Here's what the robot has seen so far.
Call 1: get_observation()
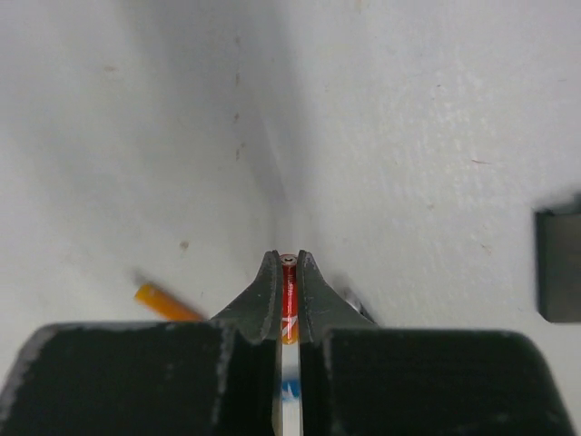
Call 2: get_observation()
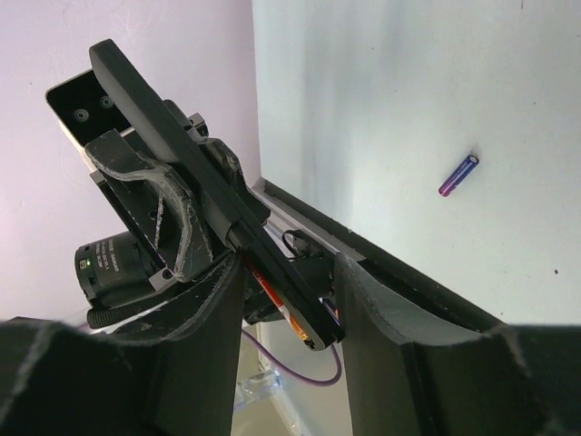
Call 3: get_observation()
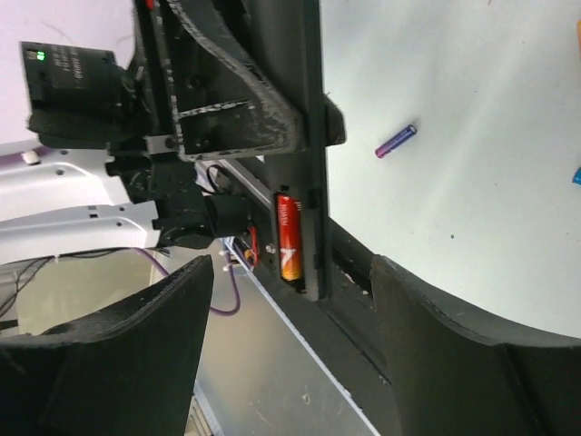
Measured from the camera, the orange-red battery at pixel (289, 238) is 0.164 meters away.
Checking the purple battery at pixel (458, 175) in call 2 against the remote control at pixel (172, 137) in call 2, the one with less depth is the remote control.
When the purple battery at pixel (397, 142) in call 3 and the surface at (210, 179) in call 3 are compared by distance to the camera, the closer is the purple battery at pixel (397, 142) in call 3.
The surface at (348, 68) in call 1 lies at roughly 0.138 meters from the camera.
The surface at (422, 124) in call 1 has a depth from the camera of 0.142 meters.
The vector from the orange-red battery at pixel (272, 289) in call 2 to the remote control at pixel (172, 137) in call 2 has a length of 0.068 meters.
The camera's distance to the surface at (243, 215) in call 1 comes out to 0.169 meters.
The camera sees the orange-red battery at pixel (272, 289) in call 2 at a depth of 0.136 meters.
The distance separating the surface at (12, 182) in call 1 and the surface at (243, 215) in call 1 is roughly 0.122 meters.
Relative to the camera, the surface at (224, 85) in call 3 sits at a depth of 0.164 meters.
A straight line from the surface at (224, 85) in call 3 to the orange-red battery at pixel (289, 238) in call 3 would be 0.077 meters long.
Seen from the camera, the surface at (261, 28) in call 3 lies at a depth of 0.144 meters.
